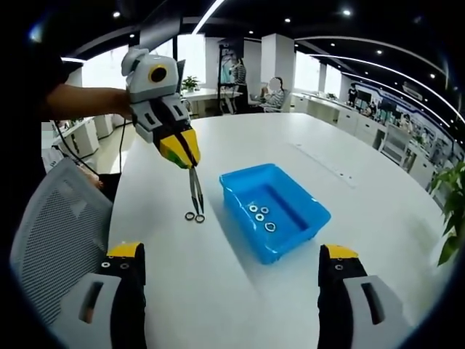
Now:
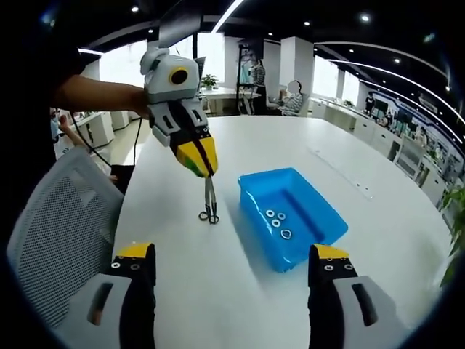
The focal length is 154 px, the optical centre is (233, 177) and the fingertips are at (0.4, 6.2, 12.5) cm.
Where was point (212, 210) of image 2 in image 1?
[198, 203]
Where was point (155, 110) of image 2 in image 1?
[137, 109]
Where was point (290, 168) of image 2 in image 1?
[271, 163]
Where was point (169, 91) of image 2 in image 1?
[150, 90]
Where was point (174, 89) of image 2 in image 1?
[154, 86]
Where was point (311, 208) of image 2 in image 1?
[293, 200]
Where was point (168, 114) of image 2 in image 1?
[149, 111]
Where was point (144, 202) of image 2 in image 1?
[132, 209]
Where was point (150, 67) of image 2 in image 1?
[130, 69]
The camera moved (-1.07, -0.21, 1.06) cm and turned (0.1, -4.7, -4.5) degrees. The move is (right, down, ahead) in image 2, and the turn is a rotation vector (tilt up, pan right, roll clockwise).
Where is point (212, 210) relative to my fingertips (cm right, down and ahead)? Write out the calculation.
In image 1: (198, 203)
Lens distortion: small
With the camera's turn undone = (198, 203) rotated by (-0.1, 4.7, 4.5) degrees = (209, 201)
Shift in y = 201 - 210 = -9 px, too small to triangulate
Depth by eye ≈ 23.7 cm
Right of the camera = (x - centre x) · depth / focal length = (212 - 233) · 23.7 / 154 = -3.2 cm
Down from the camera = (y - centre y) · depth / focal length = (210 - 177) · 23.7 / 154 = 5.1 cm
From the fingertips = (right, down, depth) - fingertips = (-3.2, 5.1, 23.7) - (0.4, 6.2, 12.5) = (-3.6, -1.1, 11.2) cm
Would the fingertips close on that exact spot? no
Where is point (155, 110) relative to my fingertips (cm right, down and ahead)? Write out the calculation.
In image 1: (137, 109)
Lens distortion: too large to triangulate
Depth by eye ≈ 17.6 cm
Right of the camera ≈ -10.7 cm
Down from the camera ≈ -9.2 cm
From the fingertips = (right, down, depth) - fingertips = (-10.7, -9.2, 17.6) - (0.4, 6.2, 12.5) = (-11.1, -15.4, 5.1) cm
Would the fingertips close on that exact spot? no
